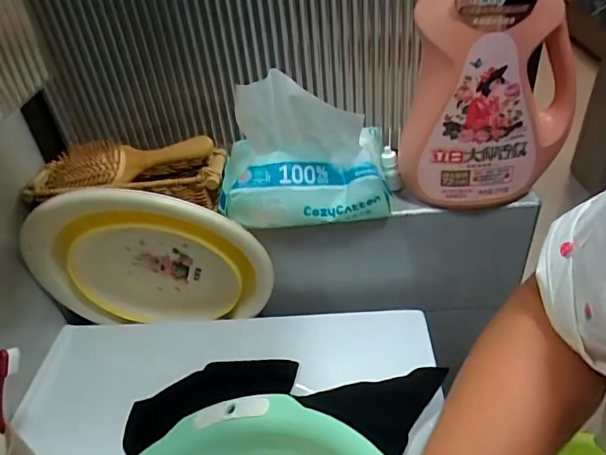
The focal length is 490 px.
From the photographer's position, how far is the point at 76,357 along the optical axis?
0.642 m

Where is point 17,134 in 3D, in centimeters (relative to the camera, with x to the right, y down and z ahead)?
(-35.7, -11.6, 61.0)

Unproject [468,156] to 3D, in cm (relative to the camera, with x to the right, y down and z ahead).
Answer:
(18.1, -7.8, 53.3)

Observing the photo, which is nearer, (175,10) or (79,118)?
(175,10)

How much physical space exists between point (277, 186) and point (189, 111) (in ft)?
0.655

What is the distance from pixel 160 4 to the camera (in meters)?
0.559

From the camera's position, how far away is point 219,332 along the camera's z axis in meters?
0.647

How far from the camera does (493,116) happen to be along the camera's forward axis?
502mm

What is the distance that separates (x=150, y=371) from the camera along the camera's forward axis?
614mm

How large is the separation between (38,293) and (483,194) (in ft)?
1.921

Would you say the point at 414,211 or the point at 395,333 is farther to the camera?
the point at 395,333

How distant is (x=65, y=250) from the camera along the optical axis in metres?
0.580

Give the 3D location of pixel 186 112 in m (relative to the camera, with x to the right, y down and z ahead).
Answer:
(-0.158, -0.157, 0.662)

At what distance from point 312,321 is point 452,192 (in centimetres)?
24.6

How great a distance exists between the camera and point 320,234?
0.602 metres

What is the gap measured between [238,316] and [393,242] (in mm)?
228

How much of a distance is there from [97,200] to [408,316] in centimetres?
40.8

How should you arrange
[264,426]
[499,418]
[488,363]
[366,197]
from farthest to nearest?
[366,197] > [264,426] > [488,363] > [499,418]

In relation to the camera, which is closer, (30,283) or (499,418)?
(499,418)

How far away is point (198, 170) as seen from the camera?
0.581 metres

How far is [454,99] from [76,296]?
0.517 meters

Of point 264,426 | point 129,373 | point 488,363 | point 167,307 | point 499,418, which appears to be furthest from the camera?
point 167,307

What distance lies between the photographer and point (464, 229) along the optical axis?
60.0 centimetres
